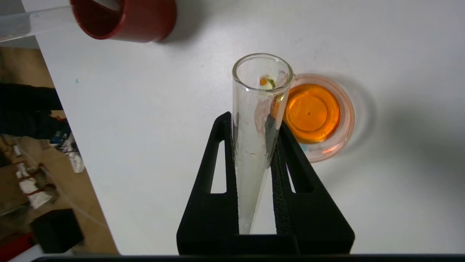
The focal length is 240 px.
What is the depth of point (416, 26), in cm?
21.4
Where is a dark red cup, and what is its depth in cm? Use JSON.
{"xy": [141, 24], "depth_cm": 25.1}
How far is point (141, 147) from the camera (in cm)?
38.1
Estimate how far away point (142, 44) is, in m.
0.33
